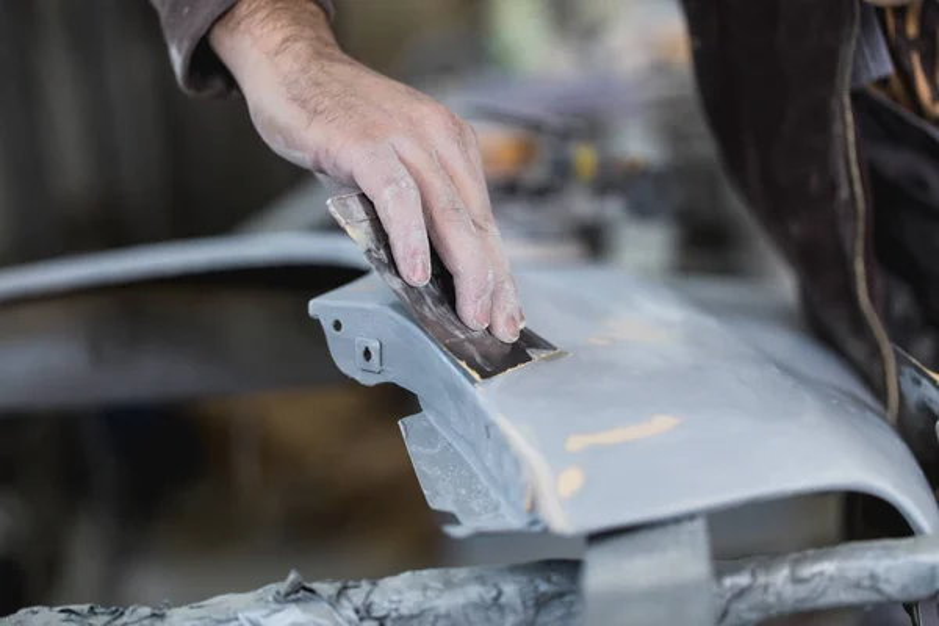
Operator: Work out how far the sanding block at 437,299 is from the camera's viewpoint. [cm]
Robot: 63.2 centimetres
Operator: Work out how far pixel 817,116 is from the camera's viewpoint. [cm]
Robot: 75.4 centimetres
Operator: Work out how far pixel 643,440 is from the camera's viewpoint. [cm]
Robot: 56.4 centimetres
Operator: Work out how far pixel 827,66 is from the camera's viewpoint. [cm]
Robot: 73.4 centimetres
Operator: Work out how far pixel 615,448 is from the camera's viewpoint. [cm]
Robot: 55.7 centimetres
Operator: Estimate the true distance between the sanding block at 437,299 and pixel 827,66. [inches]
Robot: 10.5 inches
